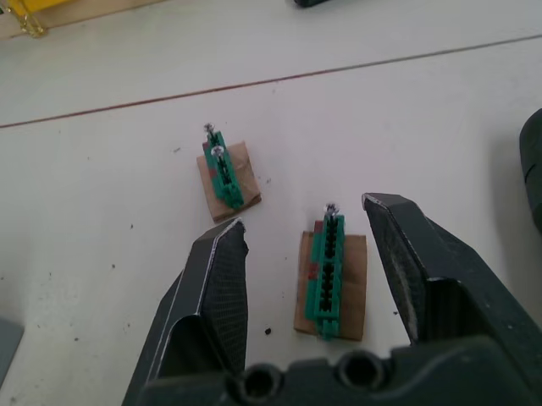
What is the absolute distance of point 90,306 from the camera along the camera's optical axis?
0.13m

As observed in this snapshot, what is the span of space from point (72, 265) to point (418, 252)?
0.14 metres

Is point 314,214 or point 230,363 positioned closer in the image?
point 230,363

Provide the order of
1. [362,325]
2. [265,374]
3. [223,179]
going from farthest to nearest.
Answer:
[223,179] → [362,325] → [265,374]

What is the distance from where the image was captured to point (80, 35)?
0.877 ft

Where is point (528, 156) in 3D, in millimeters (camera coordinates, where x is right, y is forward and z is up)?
(98, 126, 17)

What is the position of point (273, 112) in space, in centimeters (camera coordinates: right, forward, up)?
(0.2, 18.6, 5.0)

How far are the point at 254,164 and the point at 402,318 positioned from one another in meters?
0.10

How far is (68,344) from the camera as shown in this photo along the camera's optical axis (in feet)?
0.40

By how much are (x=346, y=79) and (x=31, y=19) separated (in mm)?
290

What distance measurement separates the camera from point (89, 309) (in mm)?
129

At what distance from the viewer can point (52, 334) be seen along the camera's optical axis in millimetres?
125

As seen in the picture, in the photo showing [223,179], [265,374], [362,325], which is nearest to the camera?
[265,374]

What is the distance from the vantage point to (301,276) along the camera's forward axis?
0.416ft

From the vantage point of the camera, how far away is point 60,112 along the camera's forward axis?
20.0 centimetres

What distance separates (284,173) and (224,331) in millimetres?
99

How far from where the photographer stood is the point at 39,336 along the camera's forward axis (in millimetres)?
125

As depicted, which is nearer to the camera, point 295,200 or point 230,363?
point 230,363

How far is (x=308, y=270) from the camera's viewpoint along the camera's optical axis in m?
0.12

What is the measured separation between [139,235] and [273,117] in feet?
0.31

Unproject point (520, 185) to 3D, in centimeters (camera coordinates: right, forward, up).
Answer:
(10.9, 14.3, 0.7)

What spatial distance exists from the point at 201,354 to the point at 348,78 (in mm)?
186

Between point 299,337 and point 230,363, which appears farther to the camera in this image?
point 299,337
